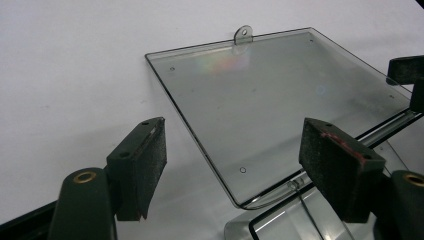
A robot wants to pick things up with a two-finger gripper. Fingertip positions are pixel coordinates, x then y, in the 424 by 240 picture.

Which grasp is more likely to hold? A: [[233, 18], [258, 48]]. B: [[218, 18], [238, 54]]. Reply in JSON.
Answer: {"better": "A", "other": "slips"}

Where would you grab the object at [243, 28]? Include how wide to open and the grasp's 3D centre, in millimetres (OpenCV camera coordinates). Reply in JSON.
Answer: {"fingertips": [[232, 17], [254, 51]], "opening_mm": 43, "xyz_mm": [28, -80, 202]}

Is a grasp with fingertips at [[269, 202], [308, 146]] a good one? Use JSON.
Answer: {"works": false, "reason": "finger_hits_object"}

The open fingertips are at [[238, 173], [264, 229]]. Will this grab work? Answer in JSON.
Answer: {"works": true}

